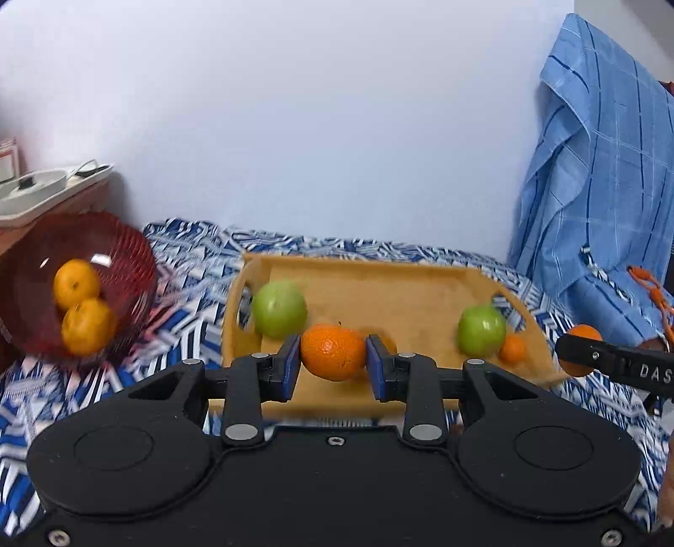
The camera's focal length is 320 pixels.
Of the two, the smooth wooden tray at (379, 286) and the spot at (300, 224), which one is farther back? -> the spot at (300, 224)
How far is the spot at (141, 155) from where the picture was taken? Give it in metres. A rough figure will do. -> 0.53 metres
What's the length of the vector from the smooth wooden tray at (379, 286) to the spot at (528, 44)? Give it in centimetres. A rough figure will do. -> 66 centimetres
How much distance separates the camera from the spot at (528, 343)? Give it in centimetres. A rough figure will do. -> 33 centimetres
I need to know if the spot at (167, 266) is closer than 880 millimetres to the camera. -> yes
